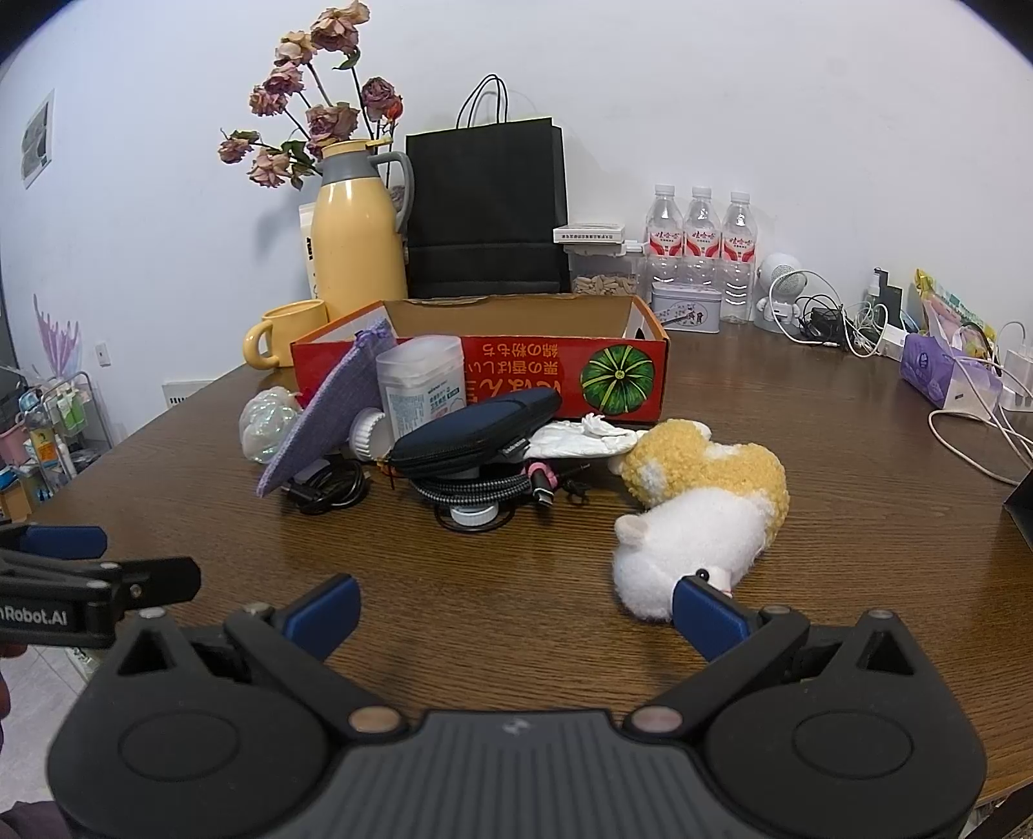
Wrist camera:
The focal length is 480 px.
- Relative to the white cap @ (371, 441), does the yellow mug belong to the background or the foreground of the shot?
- The background
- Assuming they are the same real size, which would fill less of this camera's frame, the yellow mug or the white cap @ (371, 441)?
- The yellow mug
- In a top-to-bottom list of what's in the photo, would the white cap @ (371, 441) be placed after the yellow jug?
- Yes
